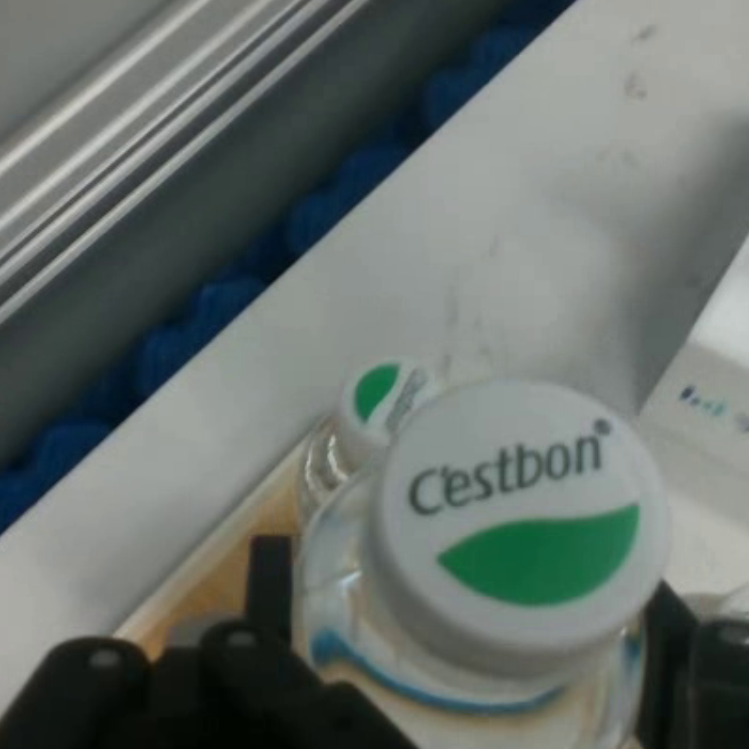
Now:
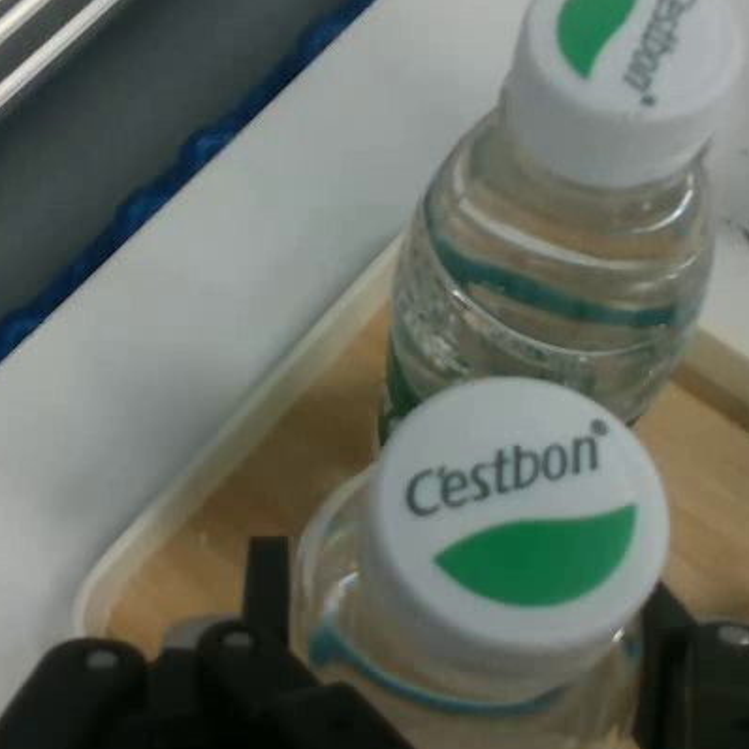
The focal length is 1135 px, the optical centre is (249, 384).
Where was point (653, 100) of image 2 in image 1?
[399, 431]
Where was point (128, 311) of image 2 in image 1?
[139, 456]
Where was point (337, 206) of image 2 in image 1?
[289, 385]
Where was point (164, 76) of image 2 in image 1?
[178, 236]
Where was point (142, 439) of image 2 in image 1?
[144, 548]
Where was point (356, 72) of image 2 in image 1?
[308, 286]
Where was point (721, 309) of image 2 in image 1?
hidden
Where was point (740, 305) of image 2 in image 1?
hidden
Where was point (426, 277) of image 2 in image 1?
[307, 487]
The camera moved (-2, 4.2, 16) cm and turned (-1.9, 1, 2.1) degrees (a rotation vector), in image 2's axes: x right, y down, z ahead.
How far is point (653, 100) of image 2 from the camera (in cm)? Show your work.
In image 1: (399, 431)
Lens distortion: small
With the camera's turn undone = (399, 431) rotated by (1.9, -1, -2.1) degrees = (380, 388)
Parallax in y = 388 - 100 = 288 px
Pixels from centre = 388 - 384 = 4 px
Depth = (focal length · move down - pixels from centre · move ahead) / parallax = (1135 · 4.2 - 4 · 16) / 288 = (4767 - 64) / 288 = 4703 / 288 = 16.3 cm
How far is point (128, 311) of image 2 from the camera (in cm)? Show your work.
In image 1: (139, 456)
Lens distortion: small
With the camera's turn undone = (139, 456) rotated by (1.9, -1, -2.1) degrees = (121, 423)
Parallax in y = 423 - 311 = 112 px
Pixels from centre = 423 - 384 = 39 px
Depth = (focal length · move down - pixels from centre · move ahead) / parallax = (1135 · 4.2 - 39 · 16) / 112 = (4767 - 624) / 112 = 4143 / 112 = 37.0 cm
